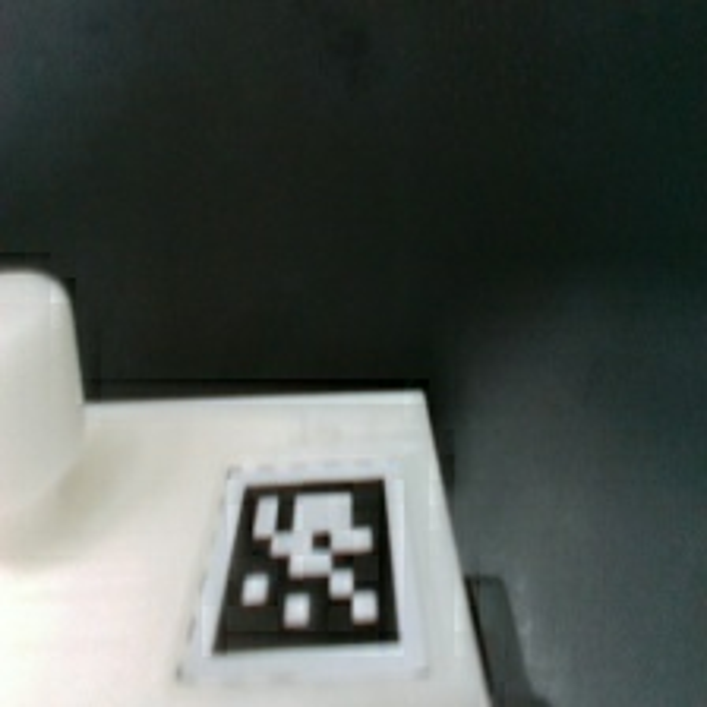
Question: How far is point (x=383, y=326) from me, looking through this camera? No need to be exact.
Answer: Maybe 10cm.

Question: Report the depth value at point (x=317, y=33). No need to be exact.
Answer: The depth is 9cm.

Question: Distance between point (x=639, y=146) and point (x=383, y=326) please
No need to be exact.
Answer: 5cm

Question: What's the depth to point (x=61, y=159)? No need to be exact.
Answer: About 9cm.

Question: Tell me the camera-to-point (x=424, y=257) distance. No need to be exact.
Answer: Roughly 10cm from the viewpoint.

